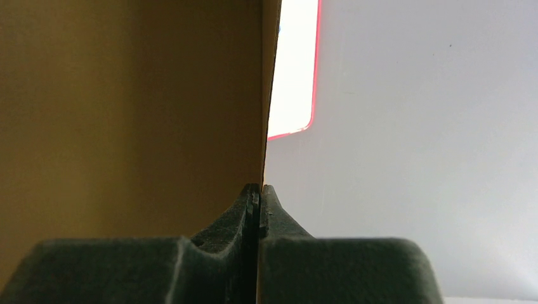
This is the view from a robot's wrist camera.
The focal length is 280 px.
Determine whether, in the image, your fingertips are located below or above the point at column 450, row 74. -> below
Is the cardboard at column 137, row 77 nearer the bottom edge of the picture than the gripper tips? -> no
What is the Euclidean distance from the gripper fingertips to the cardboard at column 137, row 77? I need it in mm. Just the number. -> 114
